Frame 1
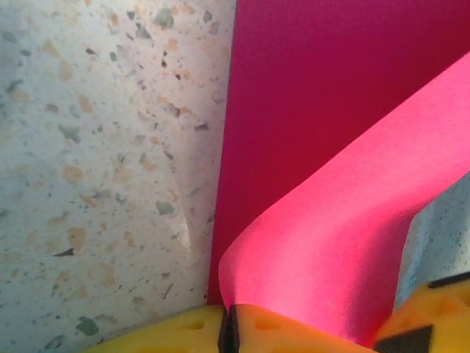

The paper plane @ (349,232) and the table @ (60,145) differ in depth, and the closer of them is the table.
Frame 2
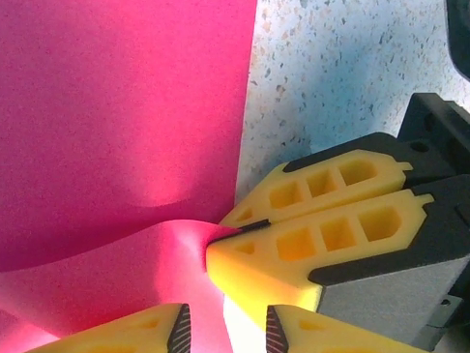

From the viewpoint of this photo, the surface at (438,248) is 3 in away.
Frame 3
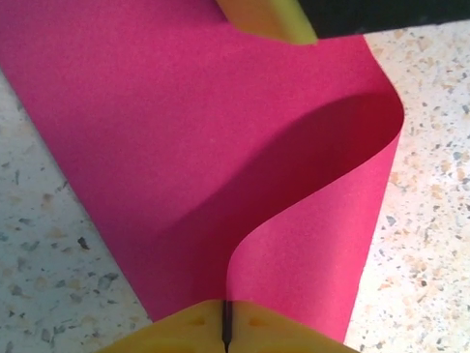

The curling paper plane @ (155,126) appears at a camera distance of 4 in.
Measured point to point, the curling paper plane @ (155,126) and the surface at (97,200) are 1 in apart.
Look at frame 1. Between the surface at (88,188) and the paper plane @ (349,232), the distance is 3 in.
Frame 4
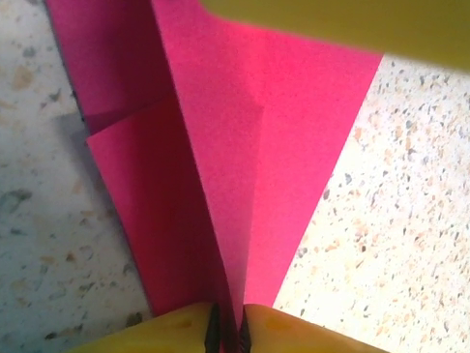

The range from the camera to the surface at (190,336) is 3 in.
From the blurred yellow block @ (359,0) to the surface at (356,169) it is 4 in.
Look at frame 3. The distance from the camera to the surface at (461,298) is 5 in.
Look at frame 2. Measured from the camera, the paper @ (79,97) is 3 in away.
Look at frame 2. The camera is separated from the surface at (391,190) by 4 in.
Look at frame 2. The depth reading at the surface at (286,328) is 3 in.
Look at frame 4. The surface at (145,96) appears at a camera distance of 3 in.
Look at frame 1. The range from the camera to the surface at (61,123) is 2 in.
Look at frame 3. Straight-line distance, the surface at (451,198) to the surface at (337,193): 2 in.
